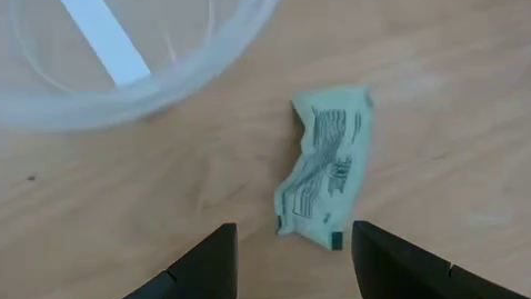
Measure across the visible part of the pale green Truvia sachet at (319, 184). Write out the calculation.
Actual span ≈ 5.5 cm
Edge pixels: (310, 238), (338, 87)
Apparent span = √((338 − 310)² + (238 − 87)²) = 154 px
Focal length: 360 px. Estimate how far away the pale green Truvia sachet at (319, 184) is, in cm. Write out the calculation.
Depth = focal length × actual span / apparent span = 360 × 5.5 / 154 = 12.9 cm
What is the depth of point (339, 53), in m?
0.13
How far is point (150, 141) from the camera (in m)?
0.12
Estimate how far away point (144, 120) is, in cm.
12.3
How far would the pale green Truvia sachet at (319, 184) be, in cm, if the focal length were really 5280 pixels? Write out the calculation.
Depth = focal length × actual span / apparent span = 5280 × 5.5 / 154 = 188.6 cm
